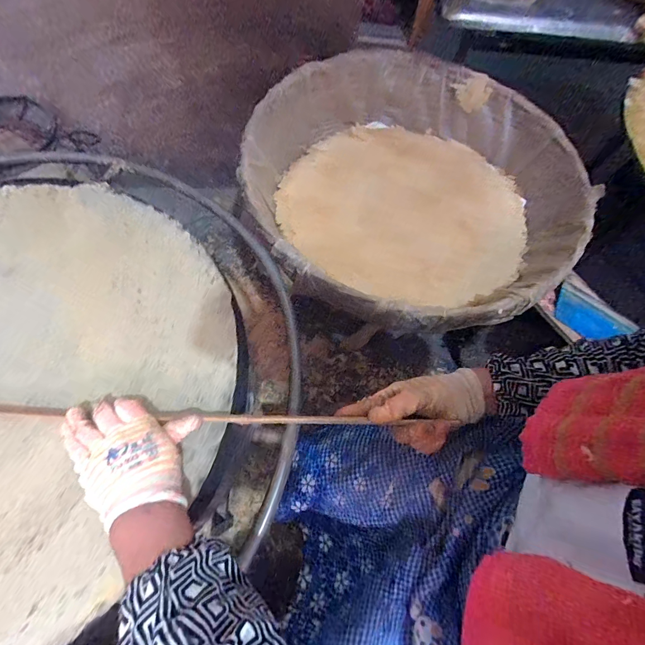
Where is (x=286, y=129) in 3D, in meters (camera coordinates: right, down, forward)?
(-0.092, -0.495, 0.860)

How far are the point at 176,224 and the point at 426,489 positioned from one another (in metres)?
0.52

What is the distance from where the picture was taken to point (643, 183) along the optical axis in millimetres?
694

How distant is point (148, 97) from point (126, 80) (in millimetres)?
60

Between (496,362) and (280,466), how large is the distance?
29.6cm

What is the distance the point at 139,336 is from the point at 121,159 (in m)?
0.94

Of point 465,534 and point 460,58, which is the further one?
point 460,58

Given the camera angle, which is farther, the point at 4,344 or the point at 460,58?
the point at 460,58

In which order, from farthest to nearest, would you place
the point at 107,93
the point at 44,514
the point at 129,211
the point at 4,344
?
the point at 107,93, the point at 129,211, the point at 4,344, the point at 44,514

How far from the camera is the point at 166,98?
38.73 inches

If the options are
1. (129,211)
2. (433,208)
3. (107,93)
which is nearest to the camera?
(129,211)

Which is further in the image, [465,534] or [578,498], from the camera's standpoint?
[465,534]

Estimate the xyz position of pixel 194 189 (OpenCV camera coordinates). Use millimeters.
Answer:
(-465, -483, 1219)

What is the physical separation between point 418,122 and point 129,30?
79.5 centimetres

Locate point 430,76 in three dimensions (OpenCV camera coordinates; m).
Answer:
(0.301, -0.685, 0.936)

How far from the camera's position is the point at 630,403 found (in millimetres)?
222

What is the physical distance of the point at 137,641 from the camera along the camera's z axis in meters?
0.23

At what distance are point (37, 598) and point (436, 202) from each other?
3.237 feet

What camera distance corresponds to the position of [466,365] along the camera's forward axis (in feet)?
3.35

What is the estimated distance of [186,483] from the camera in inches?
15.00

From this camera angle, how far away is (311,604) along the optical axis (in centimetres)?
50.0

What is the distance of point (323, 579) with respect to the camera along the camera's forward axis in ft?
1.69

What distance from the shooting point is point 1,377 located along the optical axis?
0.41m
